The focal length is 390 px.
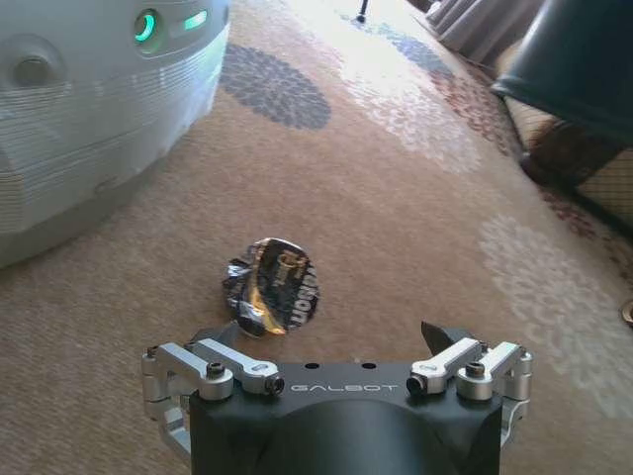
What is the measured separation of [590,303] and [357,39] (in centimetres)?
95.9

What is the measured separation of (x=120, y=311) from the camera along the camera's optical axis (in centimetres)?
31.7

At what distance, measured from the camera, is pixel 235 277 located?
0.351 m

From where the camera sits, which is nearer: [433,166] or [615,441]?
[615,441]

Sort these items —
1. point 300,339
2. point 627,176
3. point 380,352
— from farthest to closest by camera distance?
point 627,176 → point 380,352 → point 300,339

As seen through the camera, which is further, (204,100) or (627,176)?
(627,176)

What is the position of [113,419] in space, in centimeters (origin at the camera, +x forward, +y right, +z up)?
(26.7, -13.8, -12.4)

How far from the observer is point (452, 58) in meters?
1.735

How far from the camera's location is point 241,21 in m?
0.847

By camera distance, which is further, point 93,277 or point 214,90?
point 214,90

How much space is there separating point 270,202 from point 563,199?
1.084m

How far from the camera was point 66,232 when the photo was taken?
307mm

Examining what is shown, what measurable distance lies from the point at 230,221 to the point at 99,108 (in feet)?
0.703

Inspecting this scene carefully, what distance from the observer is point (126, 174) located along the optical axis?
31.8cm

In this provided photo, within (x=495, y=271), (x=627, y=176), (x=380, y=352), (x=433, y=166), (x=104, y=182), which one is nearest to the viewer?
(x=104, y=182)

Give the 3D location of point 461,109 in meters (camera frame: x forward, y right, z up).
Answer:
(1.260, 0.492, 0.431)

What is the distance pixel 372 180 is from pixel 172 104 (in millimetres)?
410

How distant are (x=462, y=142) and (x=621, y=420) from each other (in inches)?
28.30

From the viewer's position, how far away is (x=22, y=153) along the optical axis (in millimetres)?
211

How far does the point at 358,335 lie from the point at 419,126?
70.1 centimetres

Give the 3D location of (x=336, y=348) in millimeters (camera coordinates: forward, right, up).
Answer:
(400, 26, -112)

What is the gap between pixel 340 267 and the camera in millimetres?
484

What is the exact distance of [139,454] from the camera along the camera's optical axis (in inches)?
10.27
